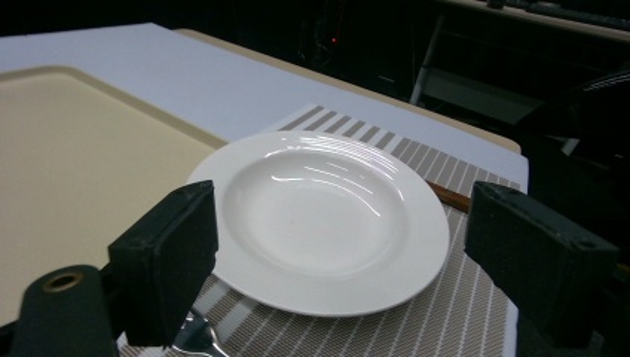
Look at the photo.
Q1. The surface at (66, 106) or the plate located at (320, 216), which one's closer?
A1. plate located at (320, 216)

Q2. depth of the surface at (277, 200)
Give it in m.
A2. 0.291

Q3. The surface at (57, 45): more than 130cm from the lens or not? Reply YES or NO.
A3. NO

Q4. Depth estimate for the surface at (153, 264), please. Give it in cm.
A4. 6.2

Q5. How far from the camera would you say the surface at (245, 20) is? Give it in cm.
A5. 145.2

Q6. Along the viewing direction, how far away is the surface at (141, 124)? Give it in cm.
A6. 37.6

